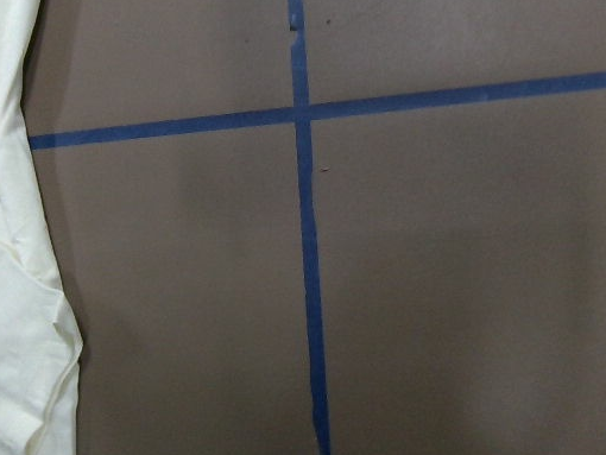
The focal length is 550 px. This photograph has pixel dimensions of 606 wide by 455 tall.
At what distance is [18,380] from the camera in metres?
0.374

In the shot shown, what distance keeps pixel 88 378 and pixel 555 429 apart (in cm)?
29.1

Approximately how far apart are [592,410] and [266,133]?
0.253 m

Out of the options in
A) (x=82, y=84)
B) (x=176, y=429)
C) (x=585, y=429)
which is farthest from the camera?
(x=82, y=84)

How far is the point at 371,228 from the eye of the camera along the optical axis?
1.105 feet

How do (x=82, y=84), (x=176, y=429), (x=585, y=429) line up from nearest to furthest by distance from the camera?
(x=585, y=429)
(x=176, y=429)
(x=82, y=84)

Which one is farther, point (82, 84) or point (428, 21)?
point (82, 84)

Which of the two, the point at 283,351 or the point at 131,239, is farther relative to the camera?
the point at 131,239

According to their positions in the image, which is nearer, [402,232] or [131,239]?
[402,232]

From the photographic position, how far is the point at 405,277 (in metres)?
0.332

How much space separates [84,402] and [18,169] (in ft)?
0.532

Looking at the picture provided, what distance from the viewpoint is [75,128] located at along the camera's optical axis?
0.379 metres

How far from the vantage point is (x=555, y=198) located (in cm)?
32.0

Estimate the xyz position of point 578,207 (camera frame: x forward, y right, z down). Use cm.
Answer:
(31.8, 16.1, -1.2)

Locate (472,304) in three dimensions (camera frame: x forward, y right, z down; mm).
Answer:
(326, 101, 46)

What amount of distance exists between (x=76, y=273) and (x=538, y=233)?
11.67 inches

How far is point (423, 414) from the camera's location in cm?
32.6

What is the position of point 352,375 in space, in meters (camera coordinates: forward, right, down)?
(0.335, 0.030, 0.090)

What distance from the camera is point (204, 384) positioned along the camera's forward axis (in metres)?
0.352

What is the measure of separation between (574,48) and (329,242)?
18.5 centimetres

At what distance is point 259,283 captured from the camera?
0.348 metres

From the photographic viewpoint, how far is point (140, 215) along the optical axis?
0.365 meters

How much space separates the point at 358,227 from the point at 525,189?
0.102 m
